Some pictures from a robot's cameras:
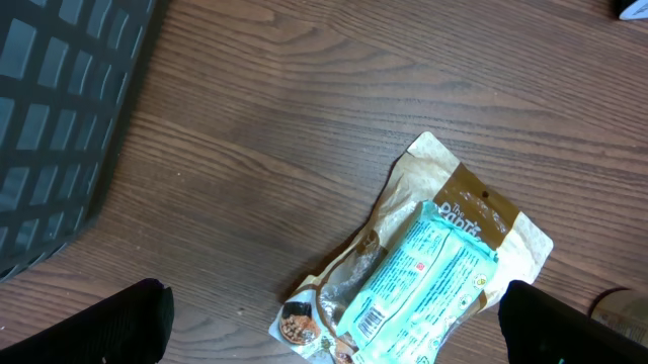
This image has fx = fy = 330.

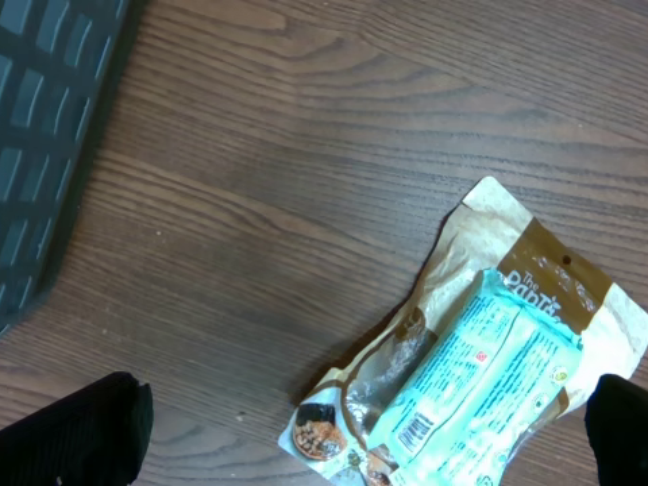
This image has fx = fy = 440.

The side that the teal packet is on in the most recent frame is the right.
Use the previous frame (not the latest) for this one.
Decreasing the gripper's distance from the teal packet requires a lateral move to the right.
